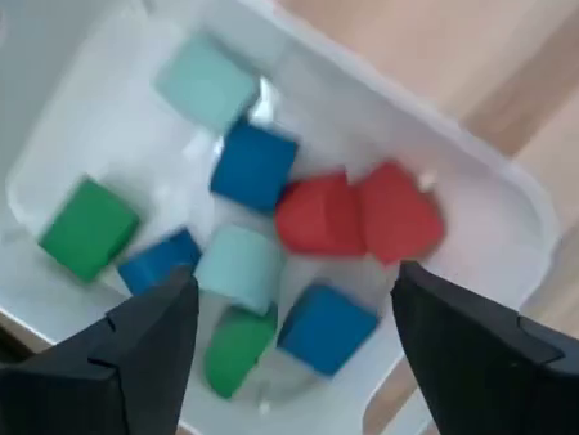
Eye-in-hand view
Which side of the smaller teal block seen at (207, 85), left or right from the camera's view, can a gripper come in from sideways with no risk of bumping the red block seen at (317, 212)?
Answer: left
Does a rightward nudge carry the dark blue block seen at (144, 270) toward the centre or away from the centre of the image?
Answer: toward the centre
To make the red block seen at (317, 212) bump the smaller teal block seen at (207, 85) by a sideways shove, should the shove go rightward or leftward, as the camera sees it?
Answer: leftward
